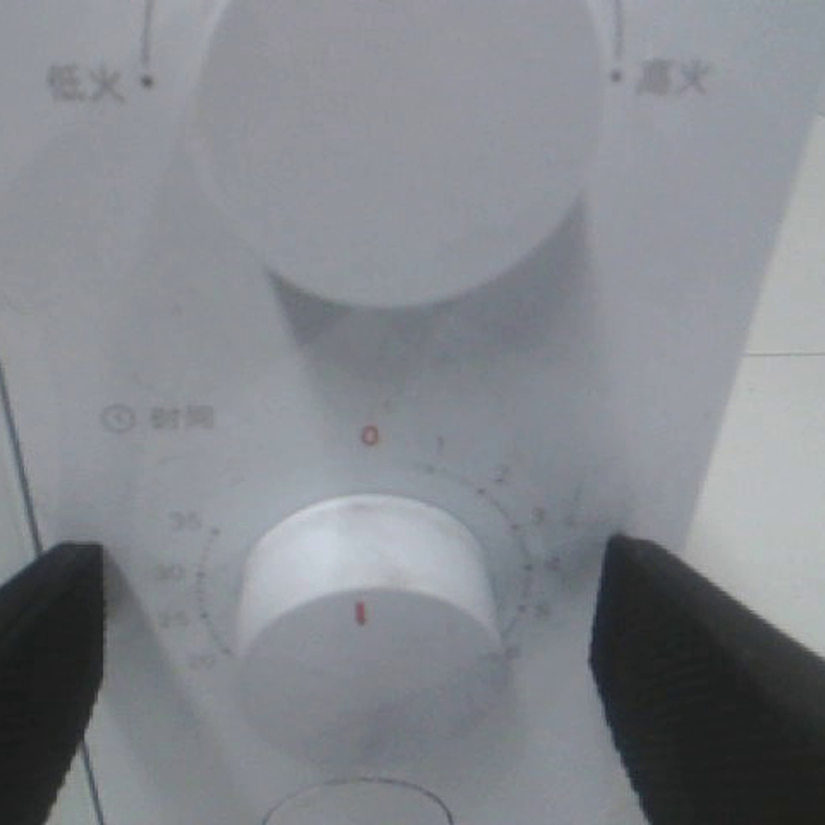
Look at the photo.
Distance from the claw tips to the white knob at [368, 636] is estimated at 1.1 cm.
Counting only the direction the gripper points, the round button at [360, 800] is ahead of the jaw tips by 1.6 cm.
